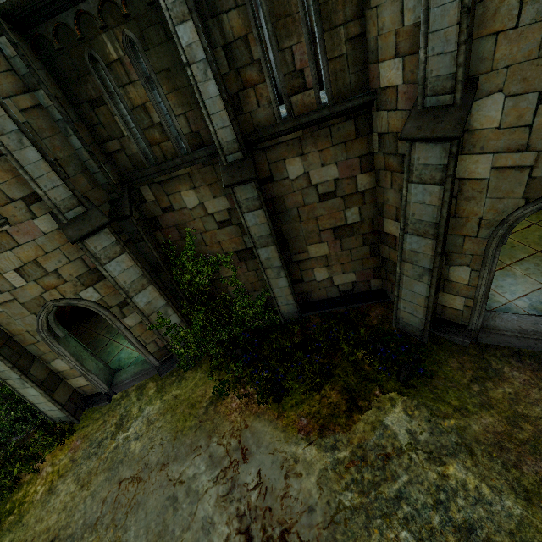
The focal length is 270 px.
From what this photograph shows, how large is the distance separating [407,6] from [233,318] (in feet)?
30.0

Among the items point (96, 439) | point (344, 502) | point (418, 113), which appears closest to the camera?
point (418, 113)

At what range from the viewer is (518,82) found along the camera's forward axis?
4188 millimetres

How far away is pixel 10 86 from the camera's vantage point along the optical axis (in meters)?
5.68

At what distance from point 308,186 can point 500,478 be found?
7.42 meters

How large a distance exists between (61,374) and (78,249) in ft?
15.0

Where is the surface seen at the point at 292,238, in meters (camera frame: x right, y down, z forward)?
(0.66, -0.99, 8.23)

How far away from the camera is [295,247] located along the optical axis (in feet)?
27.6

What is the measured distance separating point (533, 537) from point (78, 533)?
30.9 ft

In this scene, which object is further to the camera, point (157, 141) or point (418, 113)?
point (157, 141)

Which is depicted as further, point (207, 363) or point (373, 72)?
point (207, 363)

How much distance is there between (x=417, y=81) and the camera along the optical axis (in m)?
5.07

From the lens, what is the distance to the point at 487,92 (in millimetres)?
4465

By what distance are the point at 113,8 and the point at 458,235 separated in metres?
8.58

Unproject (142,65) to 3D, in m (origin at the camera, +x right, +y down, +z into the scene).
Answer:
(-2.88, -4.61, 6.08)

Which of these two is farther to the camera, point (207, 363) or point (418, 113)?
point (207, 363)

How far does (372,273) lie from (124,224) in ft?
25.1

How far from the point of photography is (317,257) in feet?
28.0

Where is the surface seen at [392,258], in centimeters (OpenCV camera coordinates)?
(356, -36, 794)

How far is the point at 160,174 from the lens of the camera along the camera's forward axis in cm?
731

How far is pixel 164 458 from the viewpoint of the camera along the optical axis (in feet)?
23.7

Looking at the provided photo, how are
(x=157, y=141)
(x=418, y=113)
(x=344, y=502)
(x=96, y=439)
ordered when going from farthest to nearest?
1. (x=96, y=439)
2. (x=157, y=141)
3. (x=344, y=502)
4. (x=418, y=113)

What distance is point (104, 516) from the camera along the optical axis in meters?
6.61
